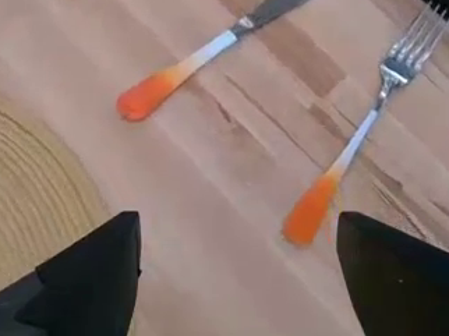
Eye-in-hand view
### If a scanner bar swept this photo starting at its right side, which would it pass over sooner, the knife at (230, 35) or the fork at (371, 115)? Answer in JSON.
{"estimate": "the fork"}

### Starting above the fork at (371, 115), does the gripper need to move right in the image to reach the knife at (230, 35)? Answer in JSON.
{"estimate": "no"}

